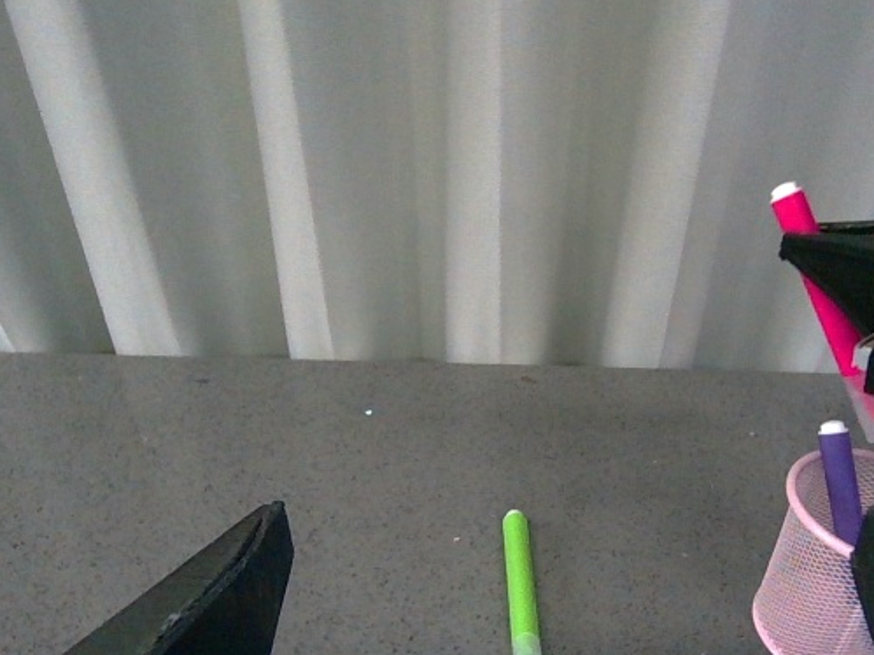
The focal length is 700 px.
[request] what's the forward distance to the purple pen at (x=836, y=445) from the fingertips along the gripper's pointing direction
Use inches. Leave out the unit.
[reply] 8.8
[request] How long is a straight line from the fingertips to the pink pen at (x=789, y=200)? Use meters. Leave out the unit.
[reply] 0.251
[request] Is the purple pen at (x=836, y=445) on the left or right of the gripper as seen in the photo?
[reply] right
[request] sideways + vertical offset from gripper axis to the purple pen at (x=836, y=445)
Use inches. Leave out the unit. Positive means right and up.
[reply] [6.6, -5.5]
